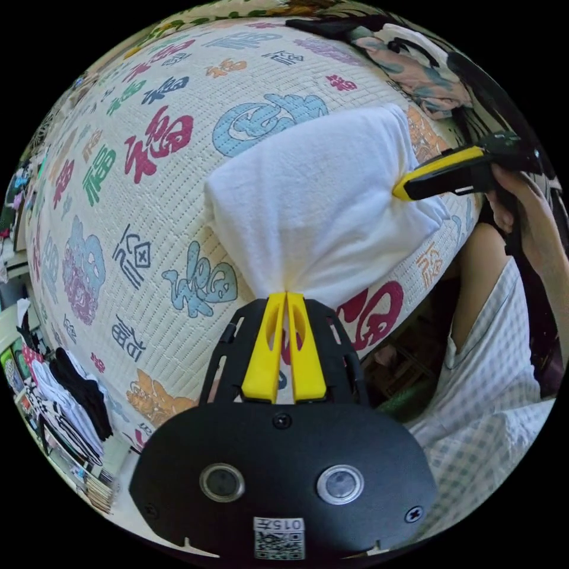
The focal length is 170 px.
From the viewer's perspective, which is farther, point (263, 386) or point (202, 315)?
point (202, 315)

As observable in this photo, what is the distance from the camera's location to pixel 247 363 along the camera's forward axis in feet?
0.235

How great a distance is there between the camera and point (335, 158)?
4.94 inches

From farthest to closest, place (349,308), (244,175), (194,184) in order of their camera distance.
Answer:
(349,308), (194,184), (244,175)

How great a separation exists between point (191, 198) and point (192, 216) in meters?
0.024

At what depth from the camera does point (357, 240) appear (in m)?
0.176

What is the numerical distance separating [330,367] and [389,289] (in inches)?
8.78

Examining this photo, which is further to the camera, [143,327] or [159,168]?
[143,327]

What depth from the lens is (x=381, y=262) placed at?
0.644 feet

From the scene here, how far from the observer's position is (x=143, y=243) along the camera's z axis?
0.179m

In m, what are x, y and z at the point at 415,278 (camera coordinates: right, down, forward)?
(0.224, -0.019, 0.239)

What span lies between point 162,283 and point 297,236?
7.62 inches

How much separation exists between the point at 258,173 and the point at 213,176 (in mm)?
40

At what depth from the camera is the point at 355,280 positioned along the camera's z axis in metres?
0.200

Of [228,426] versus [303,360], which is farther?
[303,360]

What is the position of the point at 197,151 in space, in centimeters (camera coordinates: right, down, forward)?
(-12.0, -18.4, 15.7)

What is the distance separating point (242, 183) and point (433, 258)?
0.332 m

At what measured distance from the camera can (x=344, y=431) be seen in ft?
0.135

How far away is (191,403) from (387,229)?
0.439 meters

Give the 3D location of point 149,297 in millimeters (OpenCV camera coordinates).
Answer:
(-204, 12, 197)

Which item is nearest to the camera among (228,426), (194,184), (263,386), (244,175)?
(228,426)

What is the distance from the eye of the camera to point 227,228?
15.0 cm

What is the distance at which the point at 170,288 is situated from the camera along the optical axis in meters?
0.199
